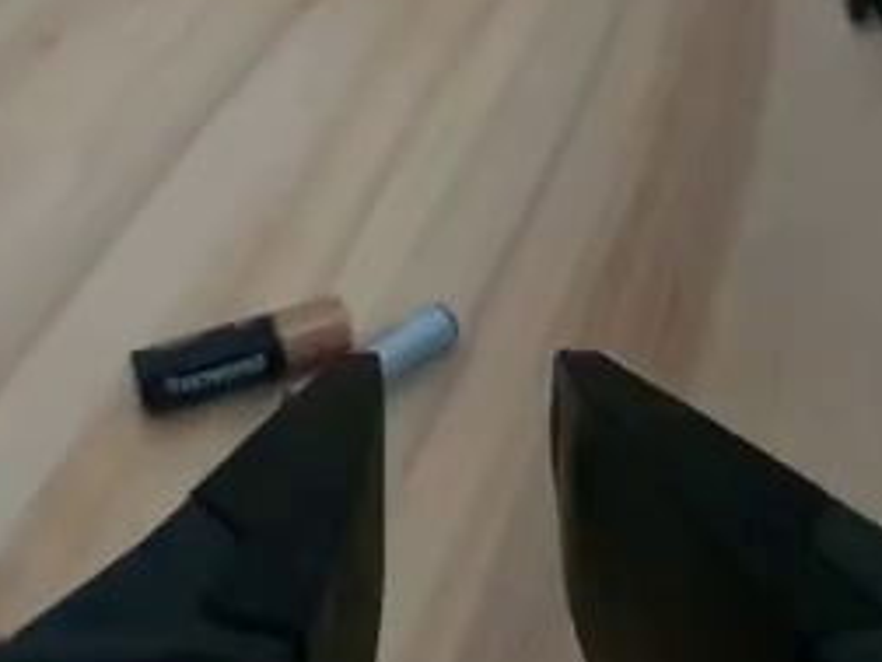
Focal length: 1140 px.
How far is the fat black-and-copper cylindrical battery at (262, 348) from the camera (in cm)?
24.9
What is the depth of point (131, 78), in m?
0.34
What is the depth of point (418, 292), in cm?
27.3
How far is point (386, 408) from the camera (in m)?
0.25
